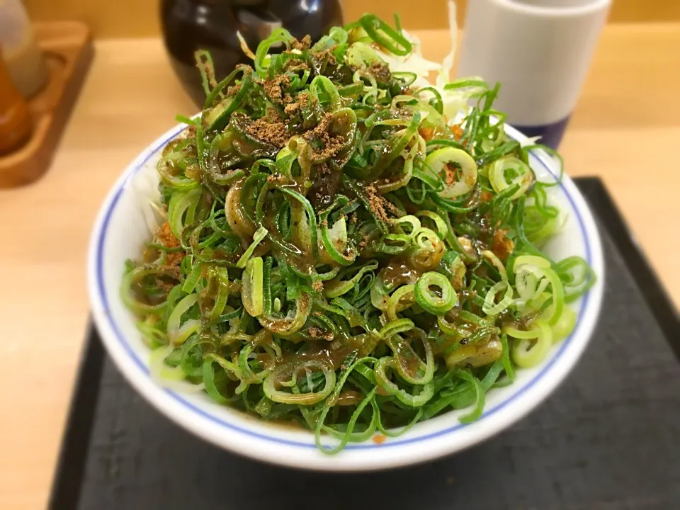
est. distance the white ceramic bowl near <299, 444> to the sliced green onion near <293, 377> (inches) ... 0.9
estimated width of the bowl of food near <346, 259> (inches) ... 6.7
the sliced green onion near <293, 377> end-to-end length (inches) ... 0.9
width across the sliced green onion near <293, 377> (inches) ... 0.5
